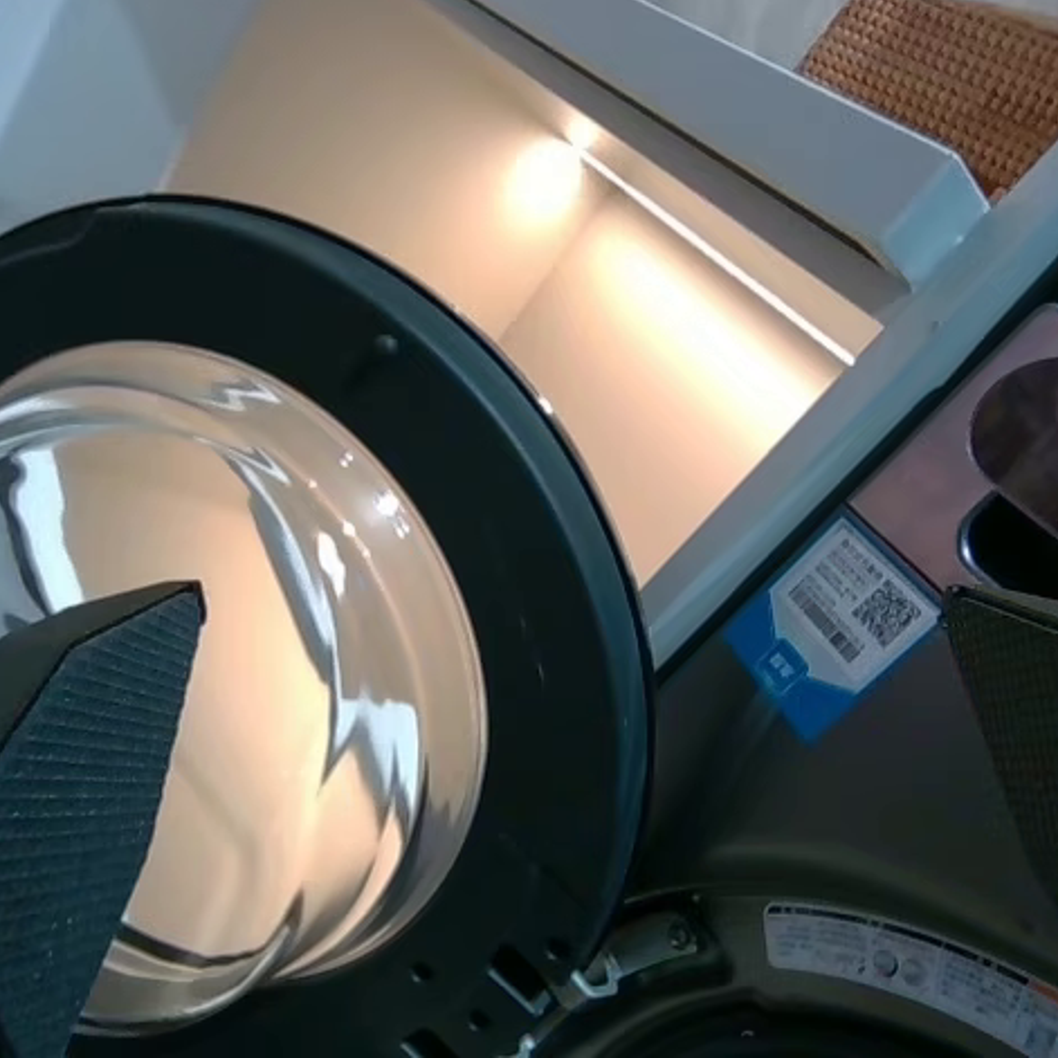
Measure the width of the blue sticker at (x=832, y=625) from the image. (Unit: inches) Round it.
3

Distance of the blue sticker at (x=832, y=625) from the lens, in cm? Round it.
35

